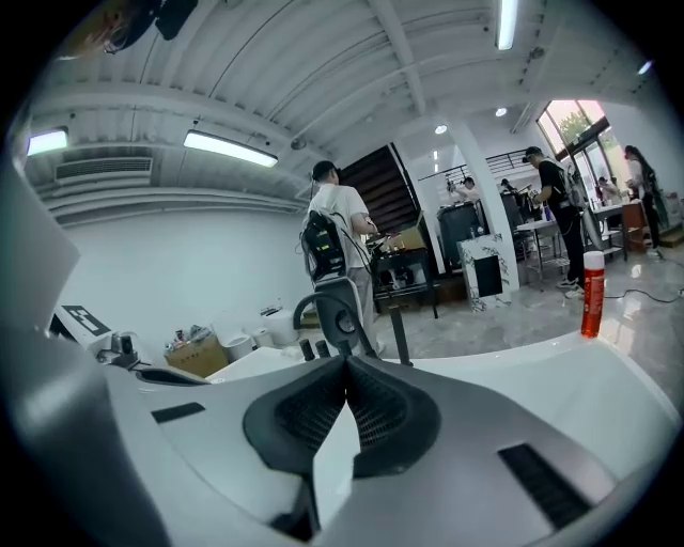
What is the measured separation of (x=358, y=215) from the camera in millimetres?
1023

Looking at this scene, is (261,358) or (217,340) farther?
(217,340)

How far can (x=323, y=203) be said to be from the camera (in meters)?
1.036

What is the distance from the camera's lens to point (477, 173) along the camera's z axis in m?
1.638

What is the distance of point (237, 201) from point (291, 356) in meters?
2.961

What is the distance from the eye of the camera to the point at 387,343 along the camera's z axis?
5.794 feet

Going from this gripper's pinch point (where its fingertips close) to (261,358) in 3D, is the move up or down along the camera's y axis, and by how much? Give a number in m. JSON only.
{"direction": "down", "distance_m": 0.450}

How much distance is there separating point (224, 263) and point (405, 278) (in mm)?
3188

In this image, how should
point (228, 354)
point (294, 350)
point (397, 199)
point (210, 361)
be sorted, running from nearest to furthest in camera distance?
point (294, 350) → point (210, 361) → point (228, 354) → point (397, 199)

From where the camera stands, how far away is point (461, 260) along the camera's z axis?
76.19 inches

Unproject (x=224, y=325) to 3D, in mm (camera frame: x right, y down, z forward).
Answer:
(-1795, 804, 2080)

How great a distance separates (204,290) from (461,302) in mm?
3918

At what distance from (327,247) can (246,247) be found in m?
2.595

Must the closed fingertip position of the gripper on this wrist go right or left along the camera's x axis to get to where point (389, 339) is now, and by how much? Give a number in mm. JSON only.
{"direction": "right", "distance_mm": 576}

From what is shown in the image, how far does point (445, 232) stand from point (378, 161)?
198.9 centimetres

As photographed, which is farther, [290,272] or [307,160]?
[290,272]

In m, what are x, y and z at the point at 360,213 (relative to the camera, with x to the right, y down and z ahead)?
(0.118, -0.394, 1.026)

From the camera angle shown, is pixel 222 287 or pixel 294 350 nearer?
pixel 294 350

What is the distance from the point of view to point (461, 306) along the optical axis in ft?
6.314

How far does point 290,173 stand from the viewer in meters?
2.779

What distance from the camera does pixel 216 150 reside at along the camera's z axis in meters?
1.312

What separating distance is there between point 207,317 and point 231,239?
4.768 feet

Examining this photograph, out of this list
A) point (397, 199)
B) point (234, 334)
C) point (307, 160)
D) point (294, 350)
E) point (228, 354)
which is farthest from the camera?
point (397, 199)

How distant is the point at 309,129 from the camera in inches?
76.70

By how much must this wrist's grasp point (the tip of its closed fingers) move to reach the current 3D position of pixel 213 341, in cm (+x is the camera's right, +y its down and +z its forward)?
(-138.4, 68.6, 127.7)

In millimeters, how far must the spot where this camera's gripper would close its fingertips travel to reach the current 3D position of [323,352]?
559

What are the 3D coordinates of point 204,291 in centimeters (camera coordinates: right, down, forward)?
(-220.6, 29.6, 211.2)
